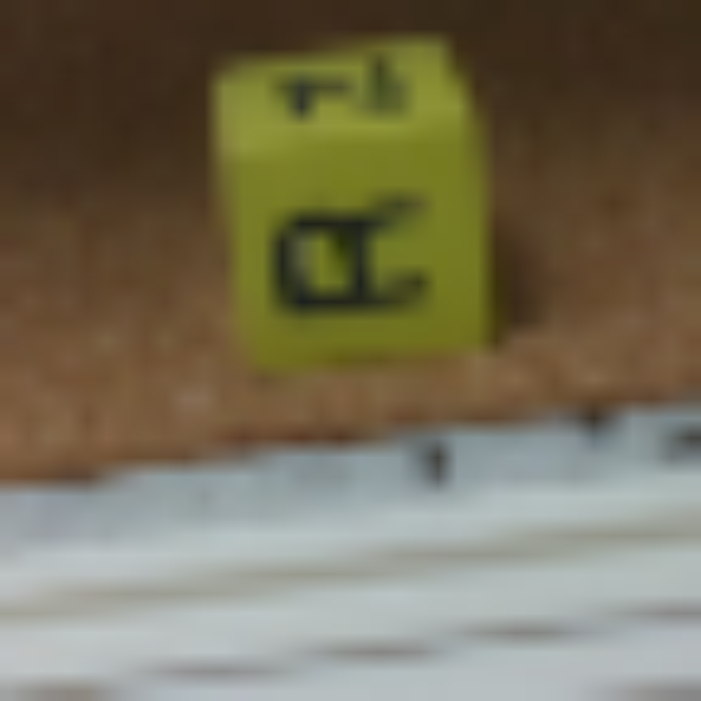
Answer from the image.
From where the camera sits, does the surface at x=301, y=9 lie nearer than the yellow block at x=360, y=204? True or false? False
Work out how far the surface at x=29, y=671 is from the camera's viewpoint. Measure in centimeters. Maybe 24.3 cm.
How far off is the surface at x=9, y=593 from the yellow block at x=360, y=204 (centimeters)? Just about 6.7 cm.
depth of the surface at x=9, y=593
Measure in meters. Maybe 0.259 m.
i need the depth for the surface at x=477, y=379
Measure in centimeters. 27.5 cm or so.
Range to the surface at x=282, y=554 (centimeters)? 25.9 cm from the camera.
